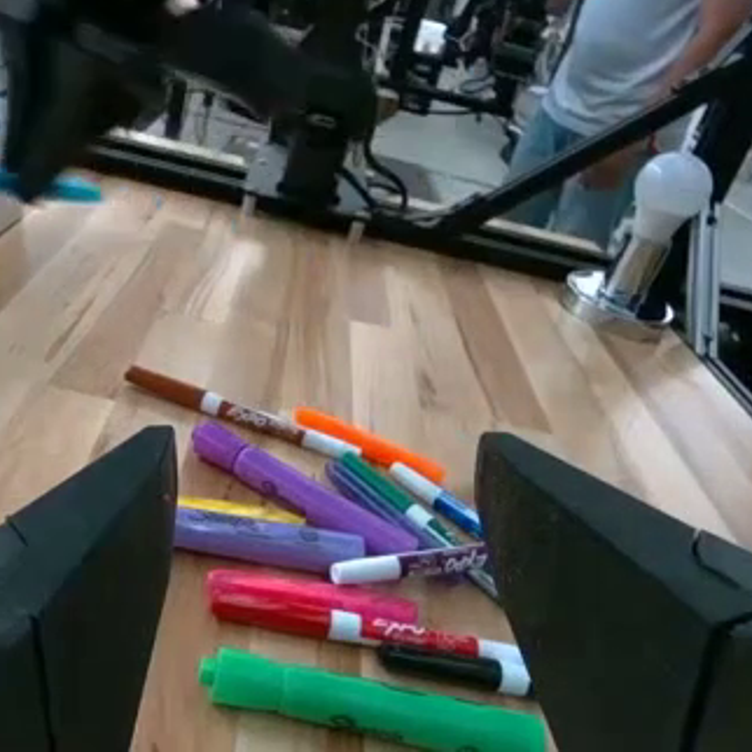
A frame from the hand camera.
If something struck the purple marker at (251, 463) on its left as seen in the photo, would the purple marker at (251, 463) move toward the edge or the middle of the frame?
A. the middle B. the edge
A. the middle
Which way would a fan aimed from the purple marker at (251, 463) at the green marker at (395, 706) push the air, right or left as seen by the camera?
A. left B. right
B. right
